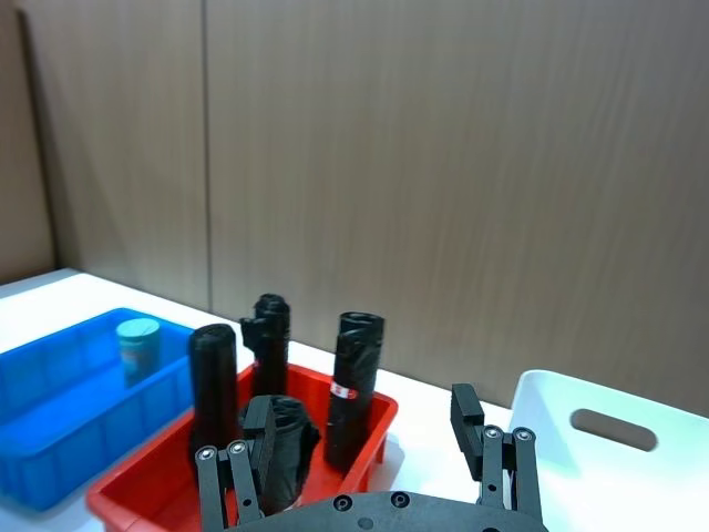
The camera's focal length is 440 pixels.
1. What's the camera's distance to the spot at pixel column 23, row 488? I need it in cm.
37.1 cm
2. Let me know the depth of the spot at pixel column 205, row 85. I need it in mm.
648 mm
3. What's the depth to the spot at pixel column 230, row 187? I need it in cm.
68.1 cm
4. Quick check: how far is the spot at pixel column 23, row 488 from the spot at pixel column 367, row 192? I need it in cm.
47.3 cm
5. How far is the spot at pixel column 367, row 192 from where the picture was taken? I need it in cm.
59.1 cm
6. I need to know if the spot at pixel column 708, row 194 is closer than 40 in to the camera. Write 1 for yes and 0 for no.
1
